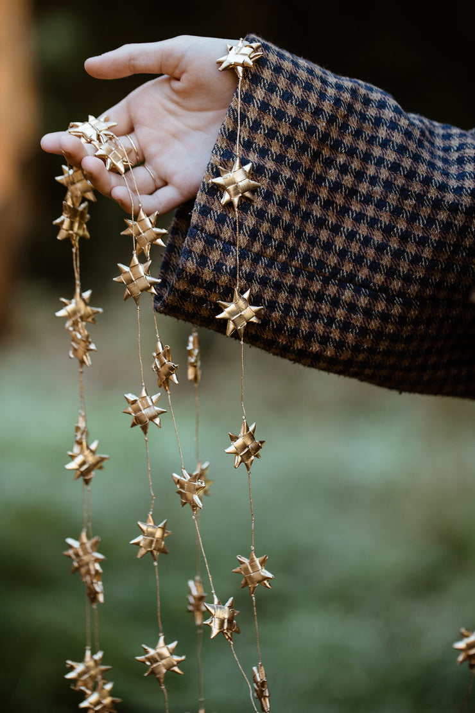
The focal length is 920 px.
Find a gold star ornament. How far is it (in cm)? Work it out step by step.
Location: (245, 446)
Opposite edges: (246, 421), (247, 471)
Size in pixels = sqrt((247 - 246)**2 + (471 - 421)**2) = 50 px
Physical size ~ 3.2 cm
Distance = focal length * physical size / size in pixels = 920 * 3.2 / 50 = 58.9 cm
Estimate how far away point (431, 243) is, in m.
0.634
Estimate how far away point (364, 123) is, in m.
0.622
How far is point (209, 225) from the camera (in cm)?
60.6
